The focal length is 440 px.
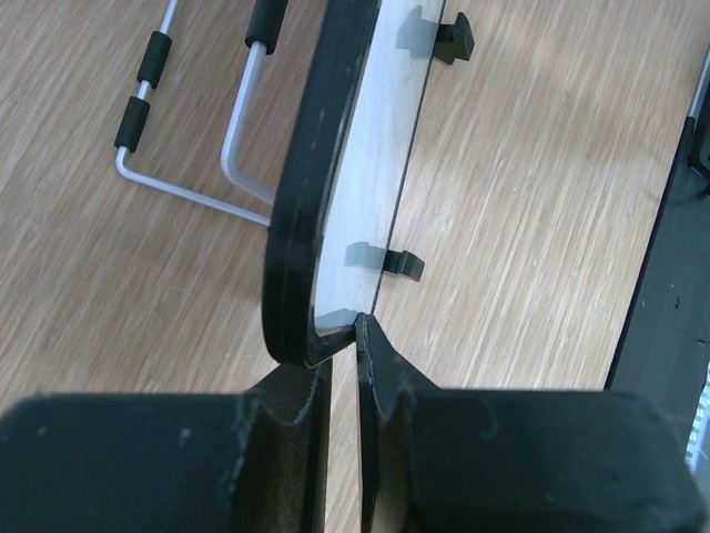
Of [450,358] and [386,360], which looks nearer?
[386,360]

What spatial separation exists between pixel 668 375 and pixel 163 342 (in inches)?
15.83

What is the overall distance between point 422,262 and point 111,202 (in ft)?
0.580

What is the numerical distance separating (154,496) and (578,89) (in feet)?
1.309

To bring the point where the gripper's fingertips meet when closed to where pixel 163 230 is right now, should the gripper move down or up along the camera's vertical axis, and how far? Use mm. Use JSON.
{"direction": "up", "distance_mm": 39}

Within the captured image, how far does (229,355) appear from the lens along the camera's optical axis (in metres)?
0.241

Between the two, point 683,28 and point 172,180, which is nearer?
point 172,180

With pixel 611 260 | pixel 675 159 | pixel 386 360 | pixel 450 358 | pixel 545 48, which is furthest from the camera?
pixel 675 159

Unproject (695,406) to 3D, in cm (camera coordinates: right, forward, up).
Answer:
(30.2, 38.4, -12.3)

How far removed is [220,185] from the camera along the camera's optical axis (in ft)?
0.788

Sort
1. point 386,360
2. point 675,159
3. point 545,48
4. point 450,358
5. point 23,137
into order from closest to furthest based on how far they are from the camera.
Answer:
point 386,360
point 23,137
point 450,358
point 545,48
point 675,159

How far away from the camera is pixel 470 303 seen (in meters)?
0.302

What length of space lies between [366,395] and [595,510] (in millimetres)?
53

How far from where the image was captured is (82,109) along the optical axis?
216 mm

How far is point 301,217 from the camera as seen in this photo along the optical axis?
0.224ft

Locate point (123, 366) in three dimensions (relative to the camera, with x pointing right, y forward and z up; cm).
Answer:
(-11.9, 22.1, -5.0)

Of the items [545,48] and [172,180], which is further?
[545,48]

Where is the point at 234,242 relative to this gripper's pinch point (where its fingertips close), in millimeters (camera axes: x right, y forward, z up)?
(-64, 93, 33)

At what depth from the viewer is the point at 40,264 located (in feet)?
0.685

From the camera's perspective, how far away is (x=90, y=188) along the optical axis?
217 millimetres

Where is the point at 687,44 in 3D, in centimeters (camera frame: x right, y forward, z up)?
(30.2, 39.4, 20.4)

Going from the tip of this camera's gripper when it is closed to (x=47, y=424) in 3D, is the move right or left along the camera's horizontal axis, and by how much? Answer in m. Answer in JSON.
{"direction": "left", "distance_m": 0.020}

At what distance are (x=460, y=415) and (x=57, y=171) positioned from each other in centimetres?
24.3

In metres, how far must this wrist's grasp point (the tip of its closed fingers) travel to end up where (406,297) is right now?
0.138

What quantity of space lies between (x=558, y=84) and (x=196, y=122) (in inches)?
10.66

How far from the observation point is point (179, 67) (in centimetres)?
23.3

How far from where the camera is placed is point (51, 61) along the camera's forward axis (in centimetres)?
21.1
